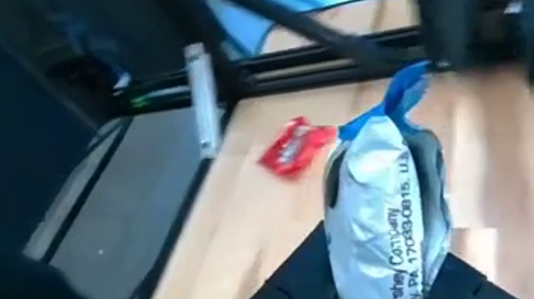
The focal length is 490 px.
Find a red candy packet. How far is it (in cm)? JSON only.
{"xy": [303, 139], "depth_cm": 60.6}
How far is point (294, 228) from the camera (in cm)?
53.1
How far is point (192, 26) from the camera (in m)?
0.63
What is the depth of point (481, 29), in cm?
55.6
